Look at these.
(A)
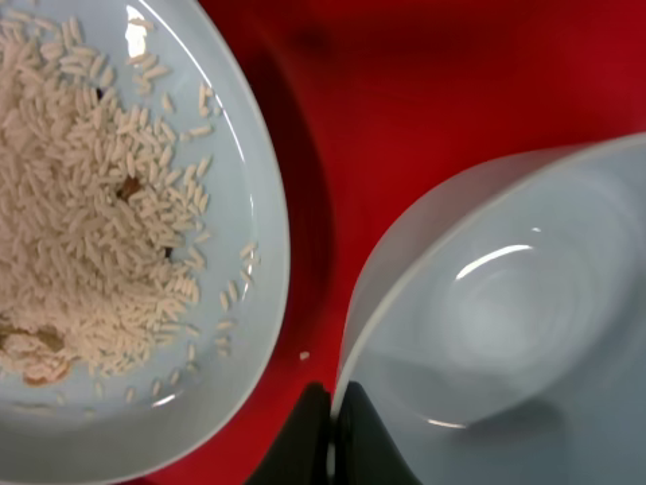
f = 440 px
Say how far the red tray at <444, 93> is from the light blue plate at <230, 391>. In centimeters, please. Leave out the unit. 10.9
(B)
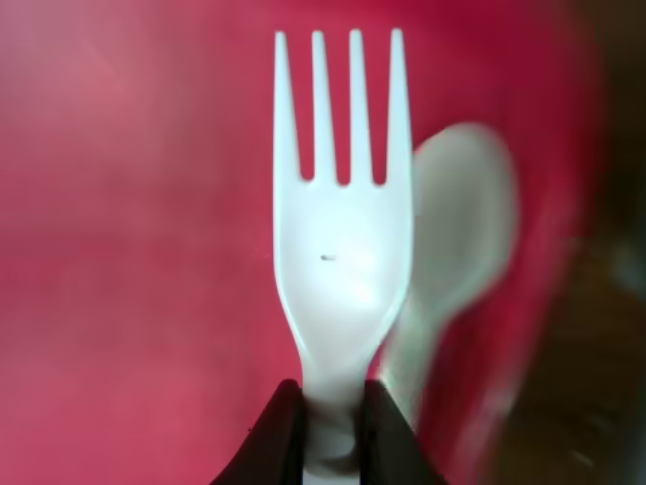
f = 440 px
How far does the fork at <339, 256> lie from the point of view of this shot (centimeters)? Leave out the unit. 8.7
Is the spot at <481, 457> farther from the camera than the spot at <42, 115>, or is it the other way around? spot at <481, 457>
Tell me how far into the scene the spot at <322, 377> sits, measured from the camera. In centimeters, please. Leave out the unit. 8.6
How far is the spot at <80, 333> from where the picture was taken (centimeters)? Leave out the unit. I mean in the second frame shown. 14.9
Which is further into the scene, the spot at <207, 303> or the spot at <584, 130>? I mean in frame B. spot at <207, 303>
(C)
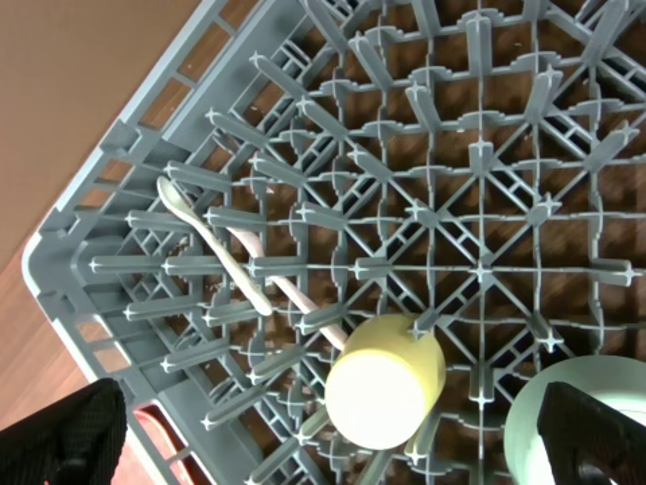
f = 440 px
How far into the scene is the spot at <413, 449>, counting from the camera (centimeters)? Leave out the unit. 26.3
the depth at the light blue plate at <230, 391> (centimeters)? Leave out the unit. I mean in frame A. 13.8
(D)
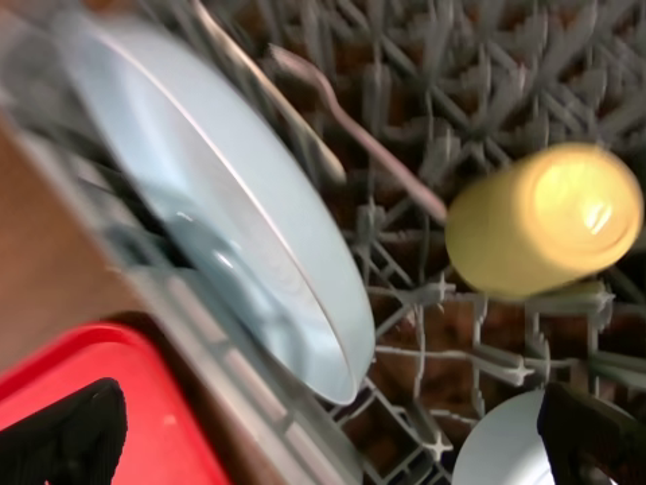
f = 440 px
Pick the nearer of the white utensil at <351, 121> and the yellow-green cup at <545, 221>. yellow-green cup
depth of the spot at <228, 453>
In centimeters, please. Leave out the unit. 29.5
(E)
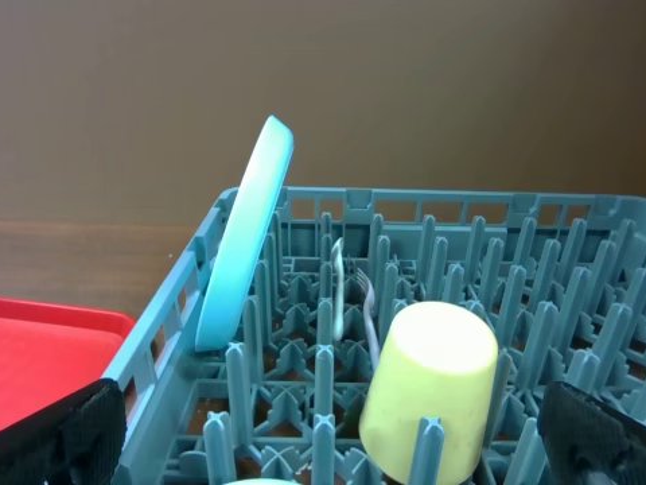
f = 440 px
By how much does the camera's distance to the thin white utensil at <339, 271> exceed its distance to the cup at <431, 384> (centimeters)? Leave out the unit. 22.2
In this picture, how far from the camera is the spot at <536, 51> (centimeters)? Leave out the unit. 52.8
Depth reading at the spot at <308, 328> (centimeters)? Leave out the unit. 39.9
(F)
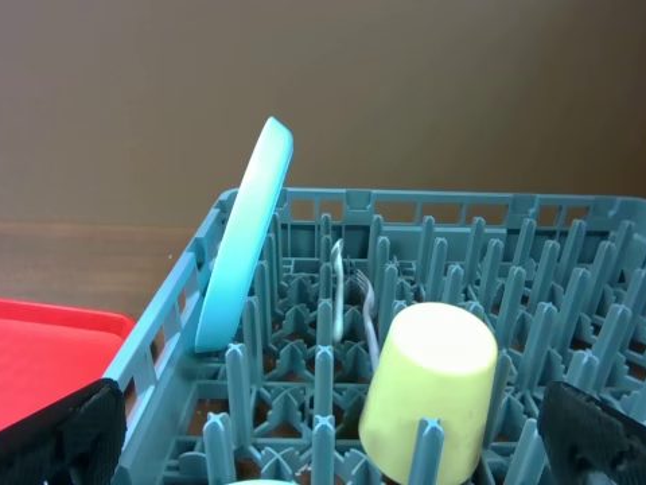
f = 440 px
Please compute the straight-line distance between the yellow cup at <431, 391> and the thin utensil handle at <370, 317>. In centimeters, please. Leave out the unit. 16.7
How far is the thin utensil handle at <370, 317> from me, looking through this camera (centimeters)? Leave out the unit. 38.3
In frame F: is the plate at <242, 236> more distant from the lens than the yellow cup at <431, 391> yes
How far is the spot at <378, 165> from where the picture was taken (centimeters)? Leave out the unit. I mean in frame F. 59.7
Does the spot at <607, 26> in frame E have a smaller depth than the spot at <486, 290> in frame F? no
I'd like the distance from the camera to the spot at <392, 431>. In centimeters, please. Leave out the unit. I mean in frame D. 28.5
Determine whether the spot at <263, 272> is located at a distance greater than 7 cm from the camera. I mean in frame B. yes
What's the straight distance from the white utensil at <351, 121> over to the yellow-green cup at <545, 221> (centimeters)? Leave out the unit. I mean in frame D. 14.5
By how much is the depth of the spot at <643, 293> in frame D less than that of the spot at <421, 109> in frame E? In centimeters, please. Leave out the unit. 28.6
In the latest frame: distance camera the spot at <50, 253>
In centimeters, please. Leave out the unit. 56.4
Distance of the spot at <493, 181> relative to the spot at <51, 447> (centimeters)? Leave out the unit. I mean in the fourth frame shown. 20.9
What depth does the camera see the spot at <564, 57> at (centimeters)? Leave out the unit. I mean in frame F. 53.0
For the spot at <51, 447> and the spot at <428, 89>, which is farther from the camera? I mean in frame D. spot at <428, 89>
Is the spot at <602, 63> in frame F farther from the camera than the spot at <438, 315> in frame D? yes
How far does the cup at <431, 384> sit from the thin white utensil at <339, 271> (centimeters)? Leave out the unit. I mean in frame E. 22.9
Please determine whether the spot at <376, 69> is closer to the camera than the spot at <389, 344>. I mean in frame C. no
